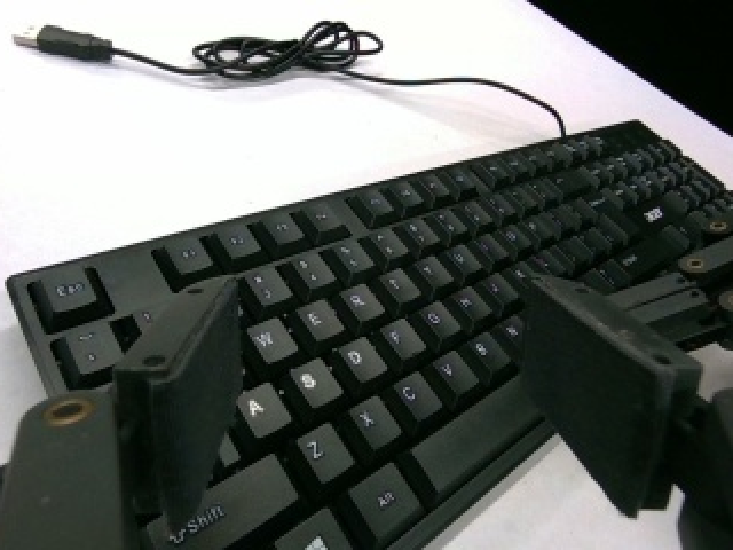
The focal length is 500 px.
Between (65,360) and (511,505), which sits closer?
(65,360)

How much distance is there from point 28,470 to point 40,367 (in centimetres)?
9.2

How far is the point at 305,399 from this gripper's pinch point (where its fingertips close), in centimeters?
5.0

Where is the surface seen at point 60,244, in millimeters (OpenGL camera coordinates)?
(-113, 11, -177)

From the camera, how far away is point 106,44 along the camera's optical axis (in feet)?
0.828

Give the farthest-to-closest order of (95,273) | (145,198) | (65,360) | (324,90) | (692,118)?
(692,118) → (324,90) → (145,198) → (95,273) → (65,360)

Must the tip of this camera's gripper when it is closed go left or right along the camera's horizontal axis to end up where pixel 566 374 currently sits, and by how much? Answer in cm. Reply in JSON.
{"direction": "right", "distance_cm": 3.1}

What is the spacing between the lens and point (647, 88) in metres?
0.517

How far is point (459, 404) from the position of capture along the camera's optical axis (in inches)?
6.68

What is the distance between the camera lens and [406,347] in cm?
17.2

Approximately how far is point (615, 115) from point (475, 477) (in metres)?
0.386

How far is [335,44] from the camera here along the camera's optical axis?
0.329 meters

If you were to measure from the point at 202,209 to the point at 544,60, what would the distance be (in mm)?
390

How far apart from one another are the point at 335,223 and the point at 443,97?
20.1cm

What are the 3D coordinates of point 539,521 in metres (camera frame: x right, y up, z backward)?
(0.058, -0.083, -0.169)

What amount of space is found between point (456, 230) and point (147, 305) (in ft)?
0.432

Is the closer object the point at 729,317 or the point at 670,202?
the point at 729,317

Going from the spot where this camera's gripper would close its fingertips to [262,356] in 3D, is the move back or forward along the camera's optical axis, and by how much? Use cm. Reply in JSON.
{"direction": "forward", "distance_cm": 3.7}

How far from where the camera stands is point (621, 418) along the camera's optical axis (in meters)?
0.075

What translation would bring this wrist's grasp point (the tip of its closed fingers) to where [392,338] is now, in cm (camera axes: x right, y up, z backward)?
(0.5, -1.4, -5.9)

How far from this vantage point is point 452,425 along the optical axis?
16.0cm

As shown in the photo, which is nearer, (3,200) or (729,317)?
(729,317)

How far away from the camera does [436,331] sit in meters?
0.181

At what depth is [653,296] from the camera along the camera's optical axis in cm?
17.8

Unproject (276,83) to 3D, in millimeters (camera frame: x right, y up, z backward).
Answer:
(-55, 116, -298)

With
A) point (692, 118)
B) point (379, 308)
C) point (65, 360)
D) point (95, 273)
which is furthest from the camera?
point (692, 118)

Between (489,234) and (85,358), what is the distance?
0.553ft
